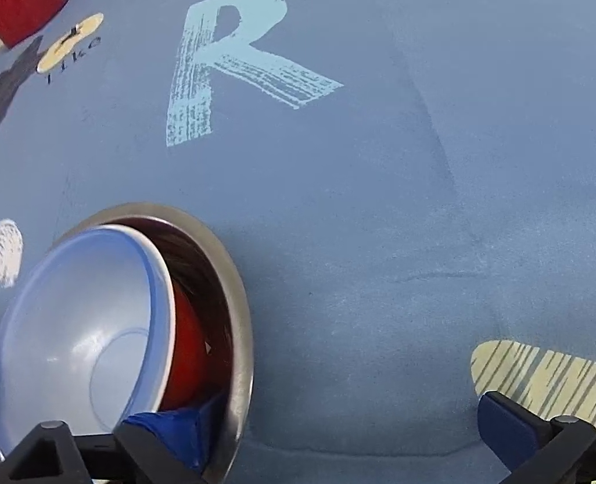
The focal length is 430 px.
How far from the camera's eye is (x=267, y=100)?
25.9cm

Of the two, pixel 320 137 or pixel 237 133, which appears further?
pixel 237 133

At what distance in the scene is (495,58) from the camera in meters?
0.224

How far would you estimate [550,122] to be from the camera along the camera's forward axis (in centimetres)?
19.2

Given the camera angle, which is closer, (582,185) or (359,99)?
(582,185)

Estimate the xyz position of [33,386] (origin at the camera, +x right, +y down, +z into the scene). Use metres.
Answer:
(-0.111, 0.055, 0.147)

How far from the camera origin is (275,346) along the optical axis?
0.181 metres

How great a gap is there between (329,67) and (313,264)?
137 mm

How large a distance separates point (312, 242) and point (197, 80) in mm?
173

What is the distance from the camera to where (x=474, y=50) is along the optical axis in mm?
232

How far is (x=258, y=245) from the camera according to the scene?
0.683 ft

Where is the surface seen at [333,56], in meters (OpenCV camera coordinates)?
(0.020, -0.121, 0.263)

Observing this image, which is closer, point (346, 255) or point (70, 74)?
point (346, 255)

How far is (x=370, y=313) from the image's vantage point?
17.5 cm

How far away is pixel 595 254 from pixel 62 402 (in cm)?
22.8

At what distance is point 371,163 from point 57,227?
216 millimetres

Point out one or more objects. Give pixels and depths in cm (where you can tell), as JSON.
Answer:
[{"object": "light blue bowl", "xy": [78, 329], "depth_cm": 15.6}, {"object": "steel bowl", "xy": [235, 318], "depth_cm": 14.1}, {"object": "red bowl", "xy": [189, 352]}]

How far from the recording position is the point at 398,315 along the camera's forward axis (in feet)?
0.560
